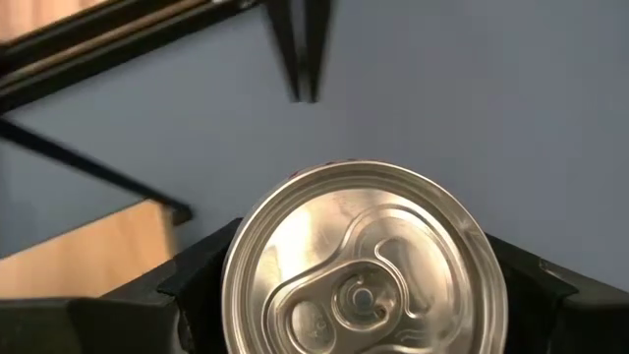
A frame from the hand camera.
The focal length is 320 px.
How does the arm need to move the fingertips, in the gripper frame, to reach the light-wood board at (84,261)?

Left 175 millimeters, down 73 millimeters, forward 93 millimeters.

